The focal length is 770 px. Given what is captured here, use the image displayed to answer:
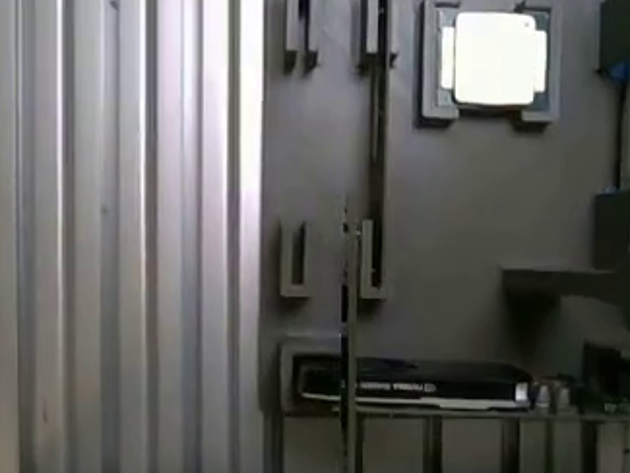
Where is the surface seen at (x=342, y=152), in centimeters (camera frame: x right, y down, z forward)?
(1.3, -4.0, 36.9)

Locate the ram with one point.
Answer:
[349, 384]

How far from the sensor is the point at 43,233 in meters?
0.362

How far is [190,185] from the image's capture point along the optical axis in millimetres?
370

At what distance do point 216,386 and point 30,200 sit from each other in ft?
0.416

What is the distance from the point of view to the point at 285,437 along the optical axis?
364 millimetres

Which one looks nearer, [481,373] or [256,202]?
[481,373]

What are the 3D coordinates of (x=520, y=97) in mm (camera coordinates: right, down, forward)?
(95, -64, 363)

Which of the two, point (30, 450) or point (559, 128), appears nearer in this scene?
point (30, 450)

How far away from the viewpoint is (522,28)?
36.5 centimetres

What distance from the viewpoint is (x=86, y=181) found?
366mm

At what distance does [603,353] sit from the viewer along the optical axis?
1.165 ft

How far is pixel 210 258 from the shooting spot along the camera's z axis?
0.368 meters

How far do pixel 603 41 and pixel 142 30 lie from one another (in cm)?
22.1

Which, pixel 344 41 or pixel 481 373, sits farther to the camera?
pixel 344 41

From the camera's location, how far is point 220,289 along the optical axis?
368 mm

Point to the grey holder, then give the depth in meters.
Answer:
(441, 210), 0.371 meters

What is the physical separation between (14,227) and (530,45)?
25.8 cm

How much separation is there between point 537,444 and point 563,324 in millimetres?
62
